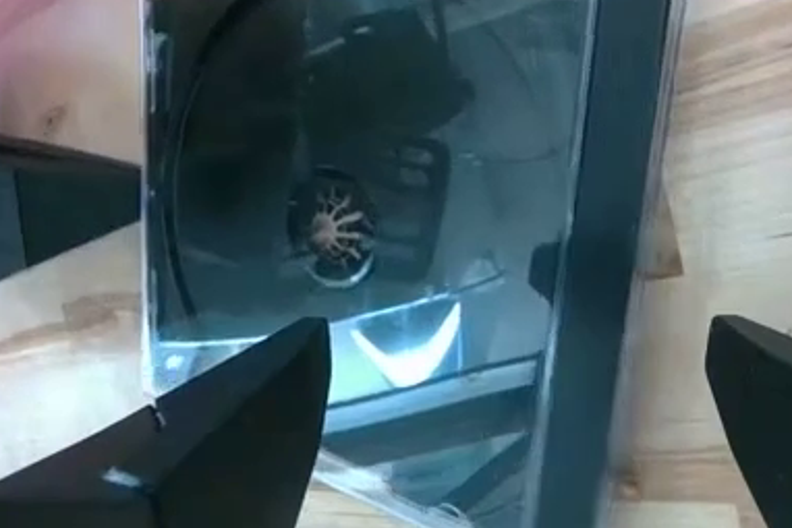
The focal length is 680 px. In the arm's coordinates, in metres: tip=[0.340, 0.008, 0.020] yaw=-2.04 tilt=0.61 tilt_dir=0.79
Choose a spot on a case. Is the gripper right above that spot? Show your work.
Case: pixel (413, 243)
Going straight down, the gripper lands at: (593, 315)
Error right in the picture ≈ -0.043 m
Error up in the picture ≈ 0.010 m
Picture right, in the arm's axes = (cos(yaw), sin(yaw)) = (cos(-2.04), sin(-2.04)) = (-0.452, -0.892)
Picture up, in the arm's axes = (-sin(yaw), cos(yaw)) = (0.892, -0.452)
Move = error right × picture right + error up × picture up = -0.043 × (-0.452, -0.892) + 0.010 × (0.892, -0.452) = (0.028, 0.034) m
Goal = tip + move = (0.340, 0.008) + (0.028, 0.034) = (0.368, 0.042) m
Length of the move = √(0.028² + 0.034²) = 0.044 m
Lined up (within 0.02 m)? 0.044 ≥ 0.02, so no
